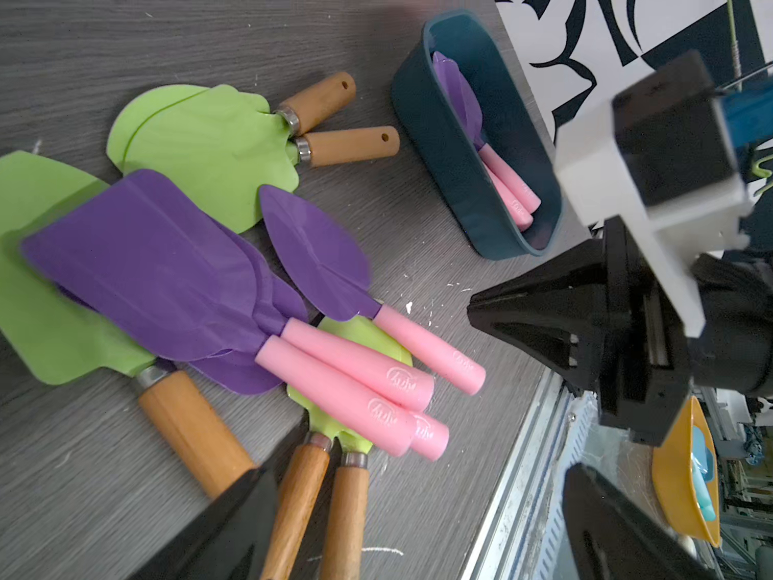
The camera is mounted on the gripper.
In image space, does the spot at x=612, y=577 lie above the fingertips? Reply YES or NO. NO
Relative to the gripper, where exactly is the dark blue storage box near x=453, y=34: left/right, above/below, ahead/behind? right 4.4cm, up 15.5cm, forward 38.1cm
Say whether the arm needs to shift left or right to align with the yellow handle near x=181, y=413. left
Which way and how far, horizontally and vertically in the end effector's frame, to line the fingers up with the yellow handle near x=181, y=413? left 10.8cm, down 3.1cm
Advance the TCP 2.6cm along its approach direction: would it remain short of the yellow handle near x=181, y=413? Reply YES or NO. YES
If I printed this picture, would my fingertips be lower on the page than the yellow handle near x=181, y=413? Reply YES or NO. YES
